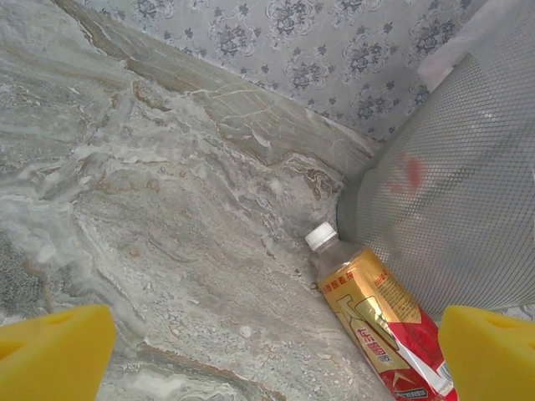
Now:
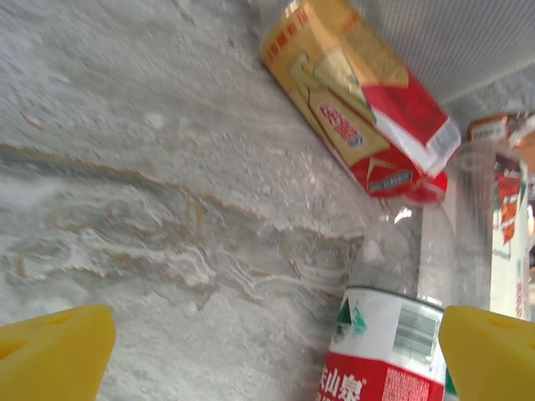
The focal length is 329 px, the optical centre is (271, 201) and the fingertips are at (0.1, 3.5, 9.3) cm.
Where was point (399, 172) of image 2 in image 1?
[417, 389]
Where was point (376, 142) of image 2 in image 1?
[399, 362]
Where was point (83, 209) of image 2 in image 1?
[195, 400]
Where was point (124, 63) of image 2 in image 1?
[230, 288]
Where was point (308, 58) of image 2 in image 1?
[352, 298]
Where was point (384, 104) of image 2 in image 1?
[404, 338]
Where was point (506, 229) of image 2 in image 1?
out of view
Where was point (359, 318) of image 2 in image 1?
out of view
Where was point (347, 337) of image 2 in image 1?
out of view
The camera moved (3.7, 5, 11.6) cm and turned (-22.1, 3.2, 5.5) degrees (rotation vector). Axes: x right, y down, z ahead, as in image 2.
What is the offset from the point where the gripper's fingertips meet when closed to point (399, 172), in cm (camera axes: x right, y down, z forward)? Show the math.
In image 1: (417, 389)
Lens distortion: small
Corrected for the turn = (417, 389) rotated by (22.1, -3.2, -5.5) degrees = (389, 232)
Parallax in y = 232 - 172 = 60 px
Pixels from centre = 232 - 201 = 31 px
Depth = (focal length * move down - pixels from centre * move ahead) / parallax = (329 * 5 - 31 * 11.6) / 60 = (1645 - 359.6) / 60 = 1285.4 / 60 = 21.4 cm
Right of the camera = (x - centre x) * depth / focal length = (399 - 271) * 21.4 / 329 = 8.3 cm
Down from the camera = (y - centre y) * depth / focal length = (172 - 201) * 21.4 / 329 = -1.9 cm
Offset = (right, down, depth) - fingertips = (8.3, -1.9, 21.4) - (0.1, 3.5, 9.3) = (8.2, -5.4, 12.1) cm
Would closing now pinch that exact spot? no
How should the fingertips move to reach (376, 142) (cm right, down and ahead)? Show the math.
In image 1: (399, 362)
Lens distortion: small
Corrected for the turn = (399, 362) rotated by (22.1, -3.2, -5.5) degrees = (375, 212)
Parallax in y = 212 - 142 = 70 px
Pixels from centre = 212 - 201 = 11 px
Depth = (focal length * move down - pixels from centre * move ahead) / parallax = (329 * 5 - 11 * 11.6) / 70 = (1645 - 127.6) / 70 = 1517.4 / 70 = 21.7 cm
Right of the camera = (x - centre x) * depth / focal length = (376 - 271) * 21.7 / 329 = 6.9 cm
Down from the camera = (y - centre y) * depth / focal length = (142 - 201) * 21.7 / 329 = -3.9 cm
Offset = (right, down, depth) - fingertips = (6.9, -3.9, 21.7) - (0.1, 3.5, 9.3) = (6.8, -7.4, 12.4) cm
Would closing now pinch that exact spot? no
